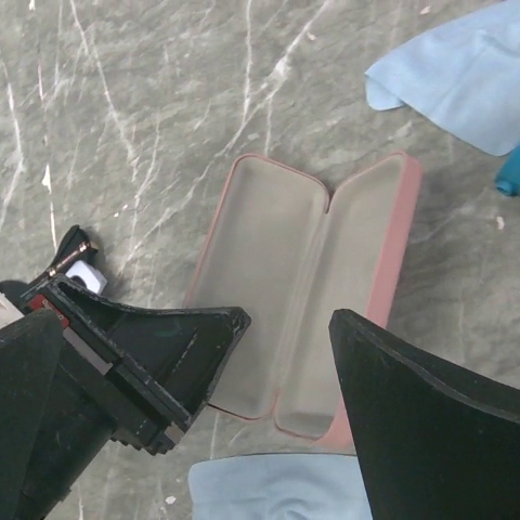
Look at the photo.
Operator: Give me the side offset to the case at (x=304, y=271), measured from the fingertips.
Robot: right by 68 millimetres
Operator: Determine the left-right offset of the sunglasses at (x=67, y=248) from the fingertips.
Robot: left by 115 millimetres
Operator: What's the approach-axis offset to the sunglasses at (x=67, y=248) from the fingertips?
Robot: 181 millimetres
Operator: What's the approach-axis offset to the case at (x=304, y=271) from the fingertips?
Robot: 110 millimetres
